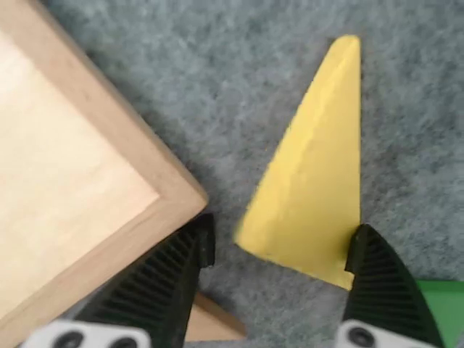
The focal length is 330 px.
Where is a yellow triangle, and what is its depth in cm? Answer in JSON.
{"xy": [300, 221], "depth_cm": 11.4}
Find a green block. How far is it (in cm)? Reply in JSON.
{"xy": [444, 296], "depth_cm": 13.1}
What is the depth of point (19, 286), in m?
0.119
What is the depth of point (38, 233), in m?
0.113
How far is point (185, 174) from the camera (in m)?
0.106
